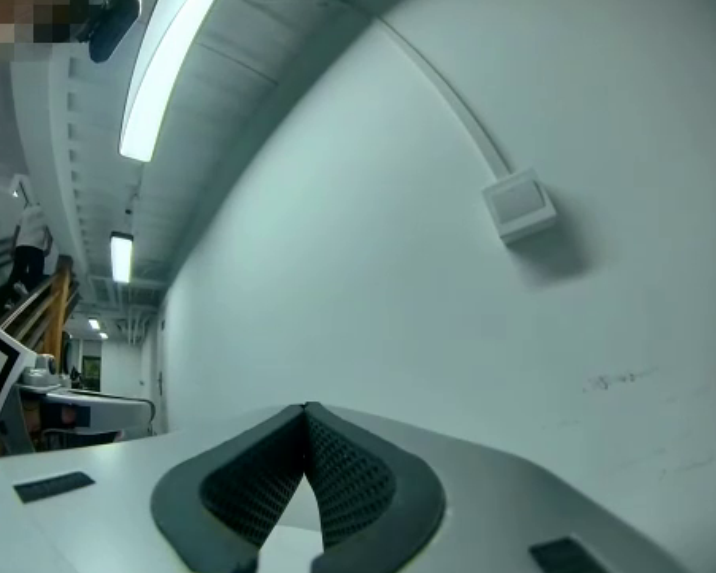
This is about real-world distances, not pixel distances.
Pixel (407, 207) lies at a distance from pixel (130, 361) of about 5367 millimeters.
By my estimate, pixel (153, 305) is 2964 millimeters from the camera.
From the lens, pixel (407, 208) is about 478 millimeters away.
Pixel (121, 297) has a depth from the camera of 2536 millimeters.
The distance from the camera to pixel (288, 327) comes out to 681 millimeters.
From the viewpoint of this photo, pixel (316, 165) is 688 millimeters away.
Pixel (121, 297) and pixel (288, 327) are 3811 millimeters apart.
